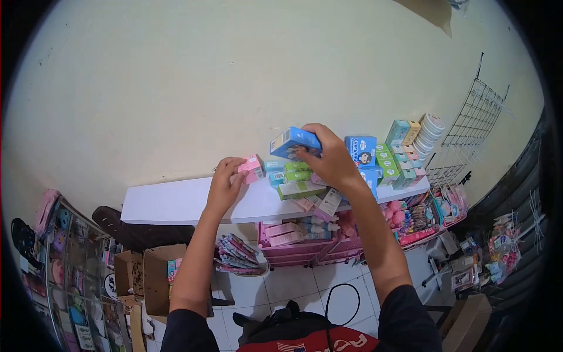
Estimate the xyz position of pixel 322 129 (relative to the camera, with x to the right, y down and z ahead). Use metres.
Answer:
(0.080, -0.075, 0.308)

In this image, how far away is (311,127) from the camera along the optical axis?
321 millimetres

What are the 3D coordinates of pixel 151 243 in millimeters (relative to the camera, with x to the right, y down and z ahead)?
(-757, 430, 831)

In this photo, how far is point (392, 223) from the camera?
626 millimetres

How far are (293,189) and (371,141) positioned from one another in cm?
25.4

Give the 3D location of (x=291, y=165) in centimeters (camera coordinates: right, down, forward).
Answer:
(3.7, -1.7, 47.6)

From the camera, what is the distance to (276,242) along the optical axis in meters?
0.600

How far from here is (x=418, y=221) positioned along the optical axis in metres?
0.772

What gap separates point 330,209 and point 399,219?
0.414m

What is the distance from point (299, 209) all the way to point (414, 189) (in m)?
0.410

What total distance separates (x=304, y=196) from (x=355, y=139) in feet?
0.676

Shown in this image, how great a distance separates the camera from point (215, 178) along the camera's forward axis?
0.416m

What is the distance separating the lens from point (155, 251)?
761 mm

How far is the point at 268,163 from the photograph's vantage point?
541 millimetres

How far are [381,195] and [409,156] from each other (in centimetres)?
15.3

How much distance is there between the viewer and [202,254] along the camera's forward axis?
1.077 ft

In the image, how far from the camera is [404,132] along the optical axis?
1.411 ft
